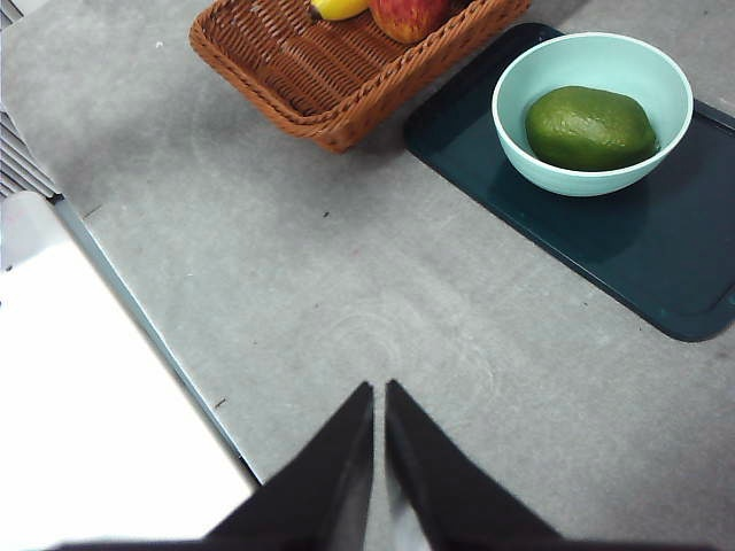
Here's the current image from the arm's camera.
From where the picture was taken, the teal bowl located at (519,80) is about 366 mm away.
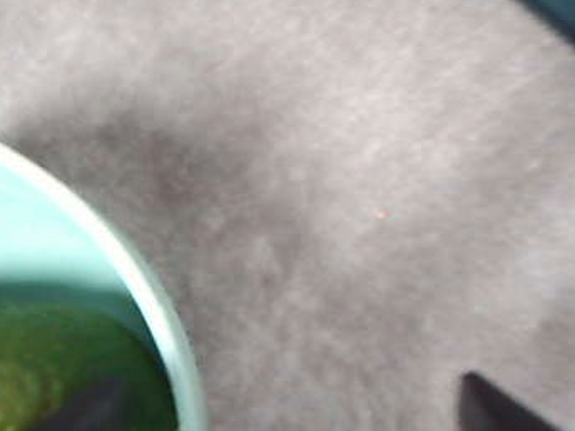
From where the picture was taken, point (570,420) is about 162 mm away.
